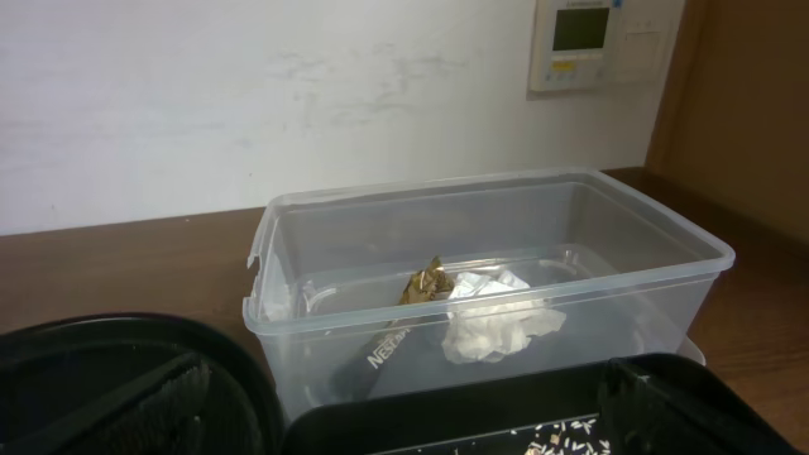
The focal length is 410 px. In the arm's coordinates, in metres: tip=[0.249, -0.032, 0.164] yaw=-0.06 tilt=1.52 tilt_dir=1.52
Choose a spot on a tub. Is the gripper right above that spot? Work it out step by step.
Tub: pixel (305, 291)
Where the gripper would land: below the picture
Gap right in the picture ≈ -0.105 m
Gap up in the picture ≈ 0.262 m
Picture right, in the arm's axes = (cos(yaw), sin(yaw)) = (cos(-0.06), sin(-0.06)) = (0.998, -0.060)
Picture up, in the arm's axes = (-sin(yaw), cos(yaw)) = (0.060, 0.998)
Move = gap right · picture right + gap up · picture up = -0.105 · (0.998, -0.060) + 0.262 · (0.060, 0.998) = (-0.089, 0.268) m
Goal = tip + move = (0.249, -0.032) + (-0.089, 0.268) = (0.160, 0.236) m
Length of the move = √((-0.089)² + 0.268²) = 0.282 m
Lined up (within 0.02 m)? 0.282 ≥ 0.02, so no
